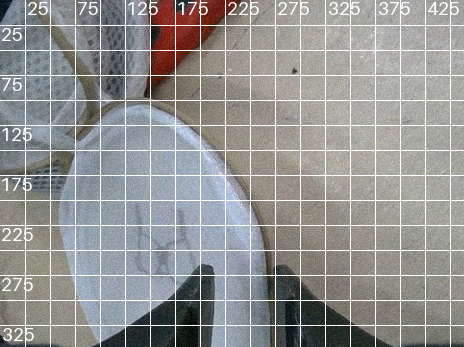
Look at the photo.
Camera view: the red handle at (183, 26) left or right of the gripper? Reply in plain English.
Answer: From what I can see, left.
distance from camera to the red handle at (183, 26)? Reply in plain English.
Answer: 227 mm, roughly.
